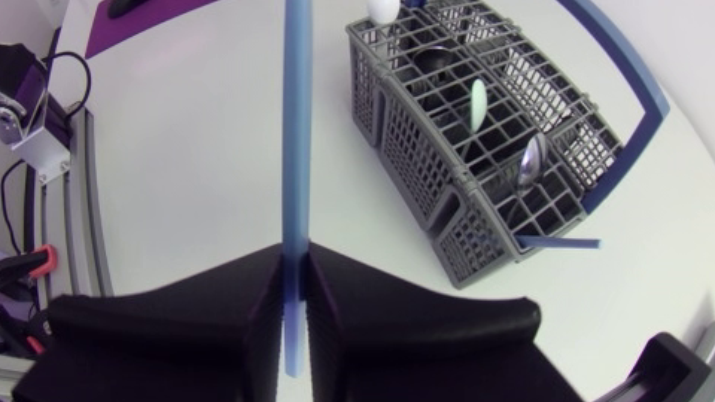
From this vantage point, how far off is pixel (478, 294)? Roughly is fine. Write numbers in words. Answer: Eleven inches.
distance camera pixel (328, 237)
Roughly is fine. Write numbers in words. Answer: Twelve inches.
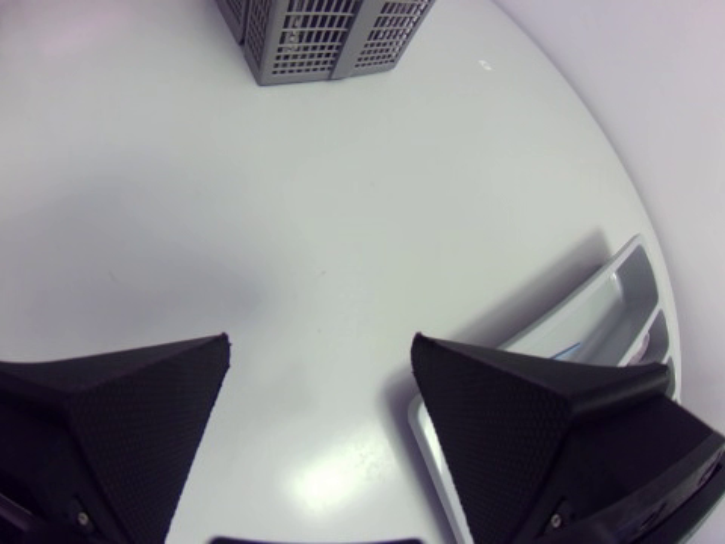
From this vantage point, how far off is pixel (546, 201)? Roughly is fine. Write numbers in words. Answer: Thirteen inches.
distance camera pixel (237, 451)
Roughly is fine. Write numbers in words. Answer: Seven inches.
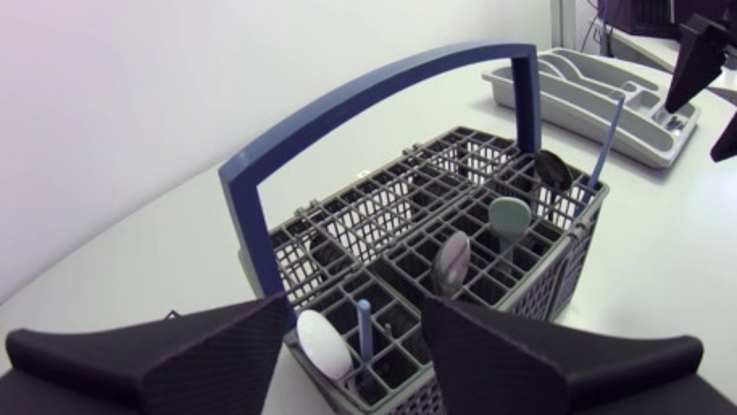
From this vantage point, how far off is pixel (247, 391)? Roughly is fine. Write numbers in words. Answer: Three inches.
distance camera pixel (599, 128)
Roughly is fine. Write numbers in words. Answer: Eighteen inches.
